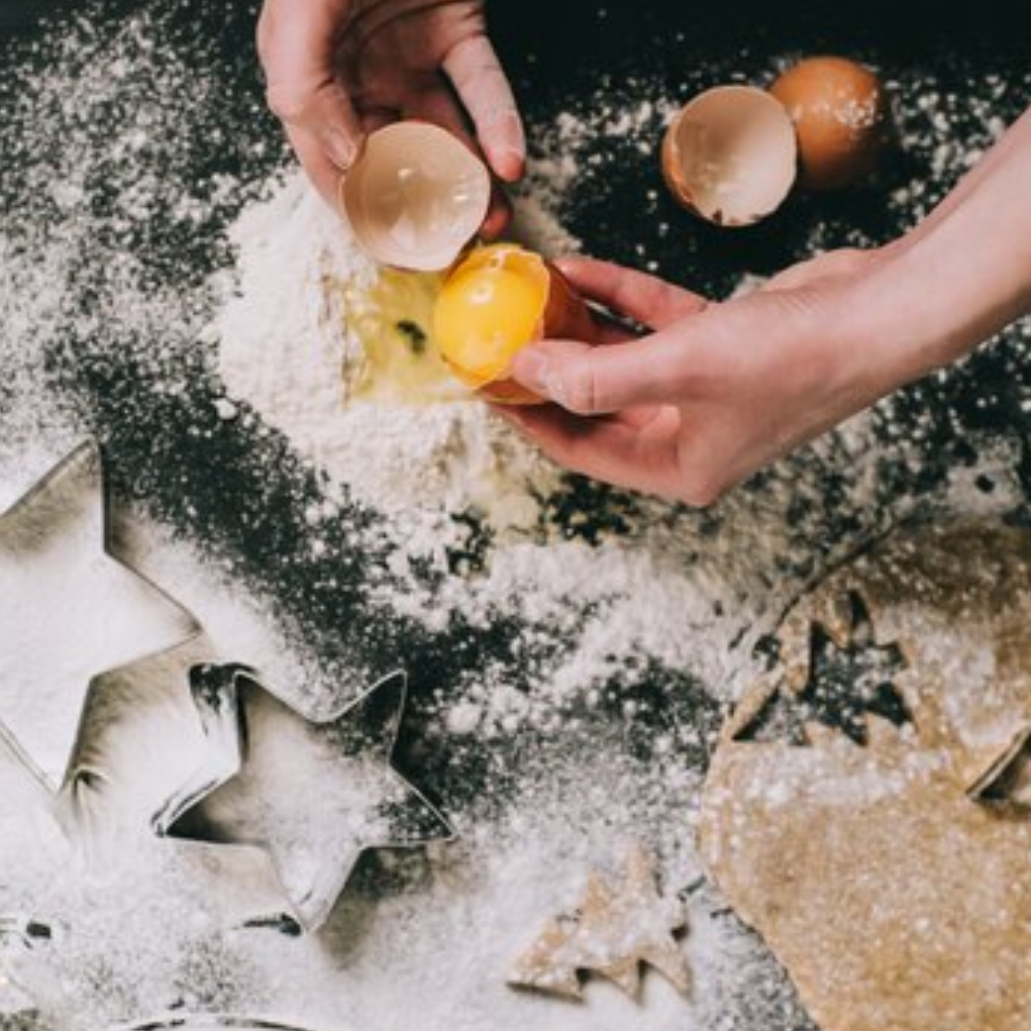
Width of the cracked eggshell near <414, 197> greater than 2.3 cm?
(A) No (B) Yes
B
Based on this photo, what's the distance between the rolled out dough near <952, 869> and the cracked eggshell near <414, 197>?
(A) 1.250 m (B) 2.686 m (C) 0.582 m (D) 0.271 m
D
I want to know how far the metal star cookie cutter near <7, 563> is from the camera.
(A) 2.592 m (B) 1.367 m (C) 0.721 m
C
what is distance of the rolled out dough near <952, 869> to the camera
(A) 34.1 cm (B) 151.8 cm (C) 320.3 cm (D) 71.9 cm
D
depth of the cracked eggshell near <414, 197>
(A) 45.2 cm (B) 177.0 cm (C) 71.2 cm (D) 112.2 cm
C
